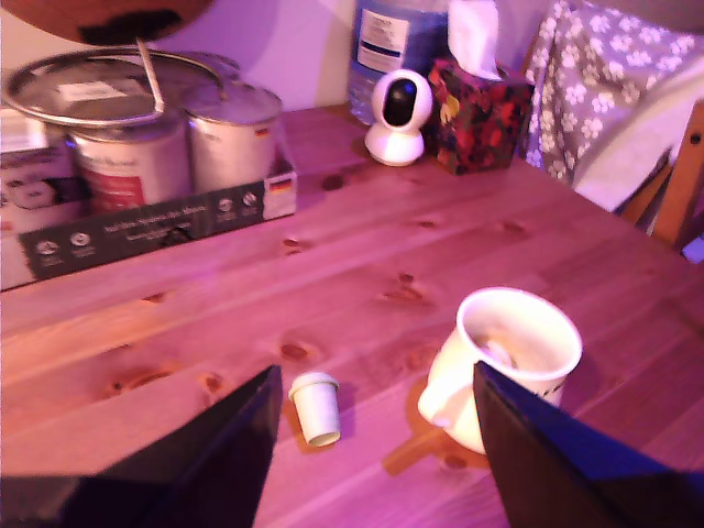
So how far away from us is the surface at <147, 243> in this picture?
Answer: Roughly 46.2 centimeters.
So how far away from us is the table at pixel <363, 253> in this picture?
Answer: Roughly 51.0 centimeters.
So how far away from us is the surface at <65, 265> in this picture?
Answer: Roughly 42.7 centimeters.
